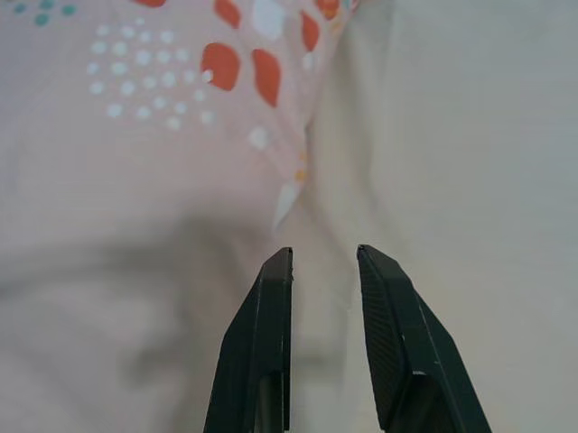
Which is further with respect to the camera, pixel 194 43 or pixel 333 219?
pixel 333 219

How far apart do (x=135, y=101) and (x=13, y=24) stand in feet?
0.231

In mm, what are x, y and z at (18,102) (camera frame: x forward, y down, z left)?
(159, -47, 120)

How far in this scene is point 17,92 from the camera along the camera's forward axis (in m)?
0.161

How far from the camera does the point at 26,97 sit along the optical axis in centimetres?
16.0

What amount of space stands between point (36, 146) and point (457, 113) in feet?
0.967

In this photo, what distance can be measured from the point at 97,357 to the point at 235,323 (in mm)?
94

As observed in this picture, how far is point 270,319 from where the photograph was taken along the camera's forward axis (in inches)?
3.03

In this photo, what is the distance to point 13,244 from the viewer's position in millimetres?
143

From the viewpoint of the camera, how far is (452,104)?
309mm

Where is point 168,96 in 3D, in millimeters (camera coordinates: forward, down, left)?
(172, -54, 58)

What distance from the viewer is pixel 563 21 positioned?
0.329 m

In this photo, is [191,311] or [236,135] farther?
[236,135]

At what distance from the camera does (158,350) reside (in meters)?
0.149

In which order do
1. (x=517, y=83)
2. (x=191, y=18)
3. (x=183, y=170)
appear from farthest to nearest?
(x=517, y=83)
(x=191, y=18)
(x=183, y=170)

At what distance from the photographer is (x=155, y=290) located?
152mm

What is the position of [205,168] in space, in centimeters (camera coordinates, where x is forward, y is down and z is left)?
(17.3, -2.0, 4.1)

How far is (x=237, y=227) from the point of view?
0.180m

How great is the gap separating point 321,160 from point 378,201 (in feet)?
0.186

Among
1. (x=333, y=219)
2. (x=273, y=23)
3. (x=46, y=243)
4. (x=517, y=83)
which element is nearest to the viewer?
(x=46, y=243)

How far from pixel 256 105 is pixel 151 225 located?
0.086m

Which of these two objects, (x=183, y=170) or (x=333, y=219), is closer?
(x=183, y=170)

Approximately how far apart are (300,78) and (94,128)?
0.129 metres
